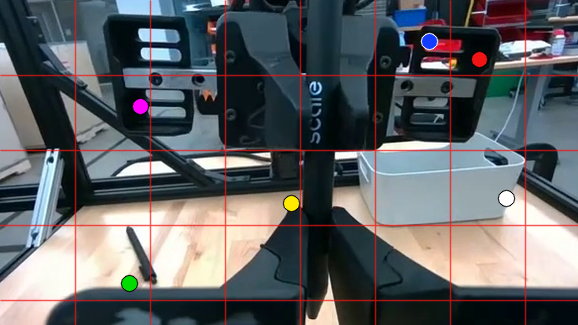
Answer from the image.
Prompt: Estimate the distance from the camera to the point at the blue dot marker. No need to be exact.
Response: From the look of it, the point at the blue dot marker is 16 centimetres from the camera.

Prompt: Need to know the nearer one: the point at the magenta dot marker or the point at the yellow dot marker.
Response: The point at the magenta dot marker and the point at the yellow dot marker differ in depth, and the closer of them is the point at the magenta dot marker.

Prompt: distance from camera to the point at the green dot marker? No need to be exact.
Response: Along the camera's viewing axis, the point at the green dot marker is 36 centimetres out.

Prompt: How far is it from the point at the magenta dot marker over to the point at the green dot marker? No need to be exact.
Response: The distance from the point at the magenta dot marker to the point at the green dot marker is 28 centimetres.

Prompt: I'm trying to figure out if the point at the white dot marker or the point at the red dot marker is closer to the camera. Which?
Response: Of the two, the point at the white dot marker and the point at the red dot marker, the one nearest the camera is the point at the red dot marker.

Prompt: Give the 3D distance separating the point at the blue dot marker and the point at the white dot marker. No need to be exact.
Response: Taking depth into account, the point at the blue dot marker and the point at the white dot marker are 34 centimetres apart.

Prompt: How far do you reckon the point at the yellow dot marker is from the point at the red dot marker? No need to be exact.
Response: The direct distance between the point at the yellow dot marker and the point at the red dot marker works out to 38 centimetres.

